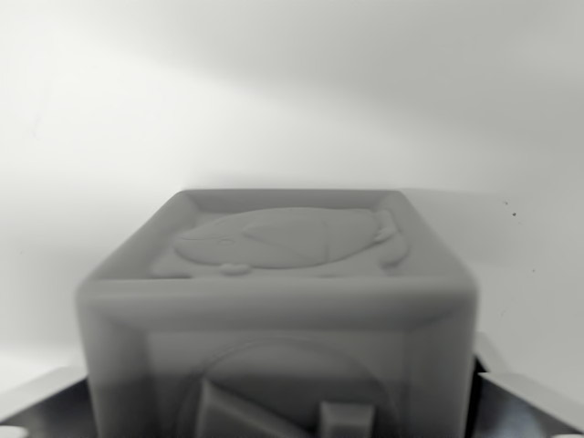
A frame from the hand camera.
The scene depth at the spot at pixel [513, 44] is 4 inches.
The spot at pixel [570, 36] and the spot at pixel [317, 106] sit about 2 inches from each other.
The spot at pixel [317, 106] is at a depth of 4 inches.
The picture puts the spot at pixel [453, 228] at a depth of 5 inches.
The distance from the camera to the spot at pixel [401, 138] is 4 inches.
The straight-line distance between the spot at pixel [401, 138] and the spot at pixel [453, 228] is 1 inch.
